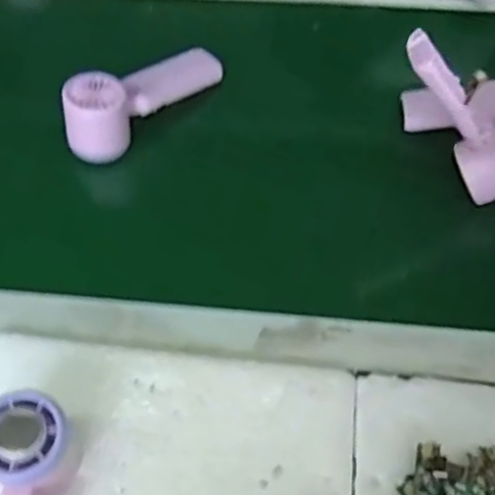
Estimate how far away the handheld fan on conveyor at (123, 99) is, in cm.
58.2
